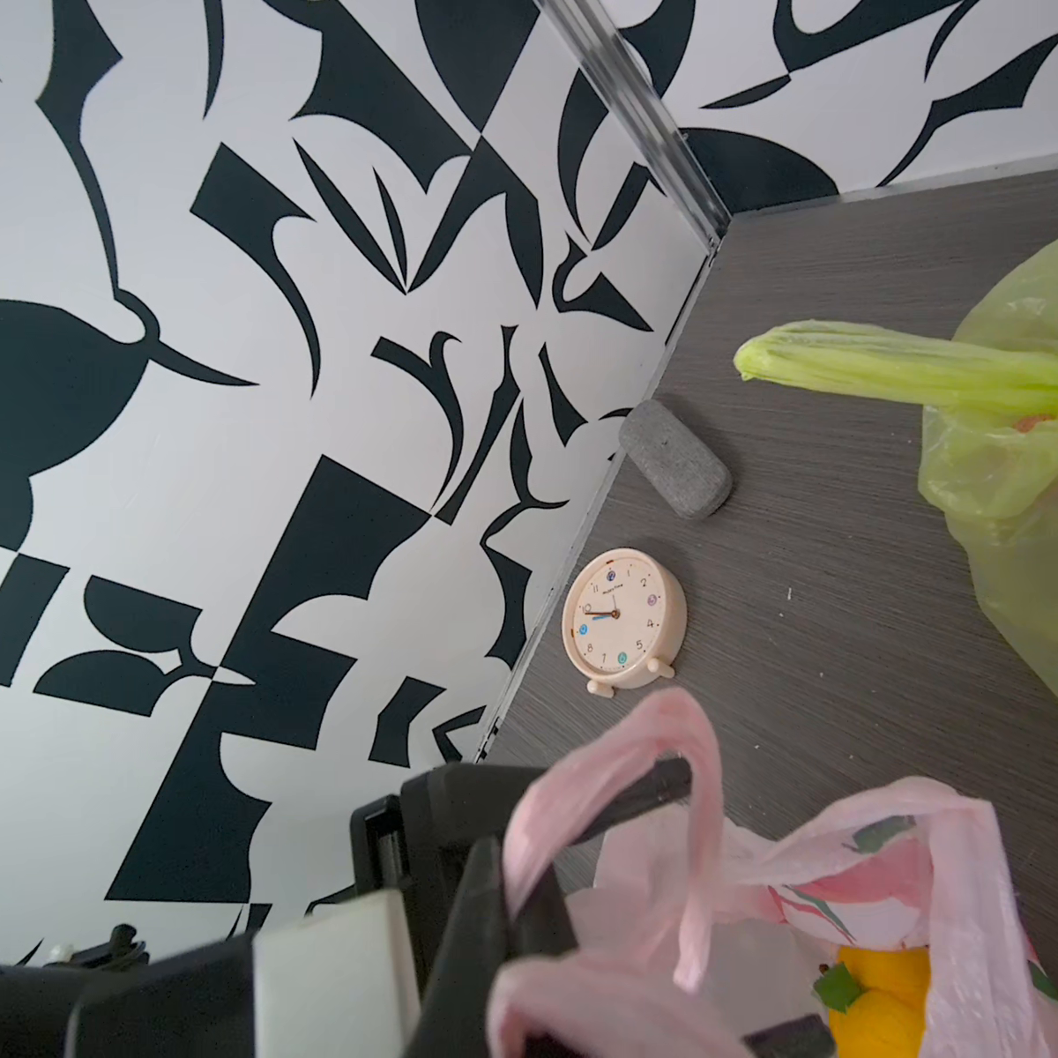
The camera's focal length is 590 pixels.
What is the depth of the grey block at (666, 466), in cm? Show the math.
Real size: about 6.0 cm
Endpoints: (650, 482), (697, 438)
Size in pixels = sqrt((697 - 650)^2 + (482 - 438)^2) = 64 px
Distance from the camera = focal length * real size / size in pixels = 590 * 6.0 / 64 = 55.3 cm
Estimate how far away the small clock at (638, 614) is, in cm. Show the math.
Real size: about 13.1 cm
Endpoints: (563, 639), (684, 599)
Size in pixels = sqrt((684 - 563)^2 + (639 - 599)^2) = 127 px
Distance from the camera = focal length * real size / size in pixels = 590 * 13.1 / 127 = 60.9 cm
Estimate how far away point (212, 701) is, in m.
0.55
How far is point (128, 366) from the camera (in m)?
0.45
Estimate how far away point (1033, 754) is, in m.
0.36
